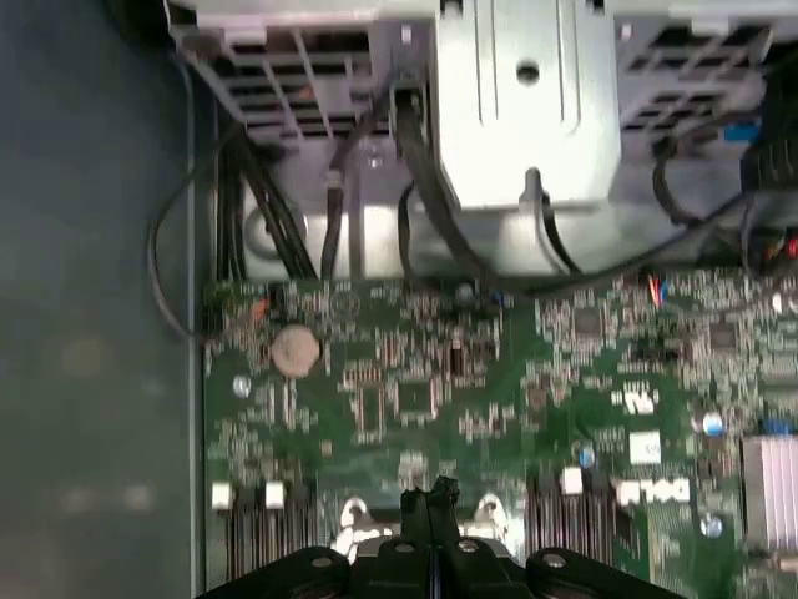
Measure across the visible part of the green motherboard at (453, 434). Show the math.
Physical size: about 24.4 cm
Edges: (205, 434), (788, 434)
Size in pixels = 788 - 205 = 583 px
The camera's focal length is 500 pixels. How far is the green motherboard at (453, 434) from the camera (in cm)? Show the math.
Depth = focal length * physical size / size in pixels = 500 * 24.4 / 583 = 20.9 cm
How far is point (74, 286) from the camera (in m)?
0.131
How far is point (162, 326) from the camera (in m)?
0.182
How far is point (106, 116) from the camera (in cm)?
14.8
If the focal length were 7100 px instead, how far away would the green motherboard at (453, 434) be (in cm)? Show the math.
Depth = focal length * physical size / size in pixels = 7100 * 24.4 / 583 = 297.2 cm
